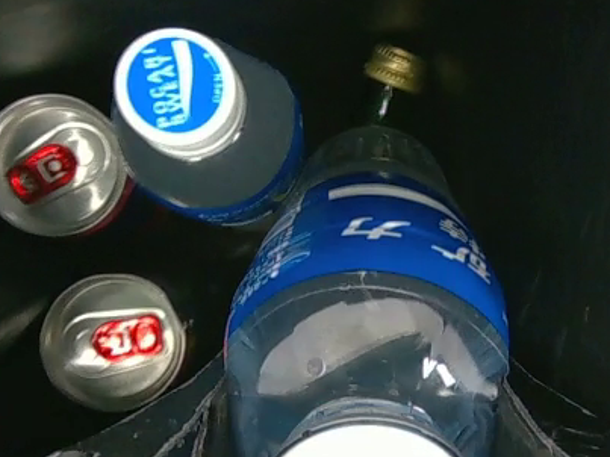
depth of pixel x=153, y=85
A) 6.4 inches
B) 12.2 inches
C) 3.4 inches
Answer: A
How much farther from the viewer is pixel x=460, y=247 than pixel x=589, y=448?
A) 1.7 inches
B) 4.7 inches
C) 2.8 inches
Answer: A
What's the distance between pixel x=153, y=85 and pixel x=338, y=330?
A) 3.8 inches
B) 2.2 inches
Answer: A
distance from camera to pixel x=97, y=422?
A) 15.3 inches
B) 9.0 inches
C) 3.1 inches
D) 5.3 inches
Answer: B
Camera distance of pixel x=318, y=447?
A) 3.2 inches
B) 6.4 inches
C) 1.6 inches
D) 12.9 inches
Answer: A
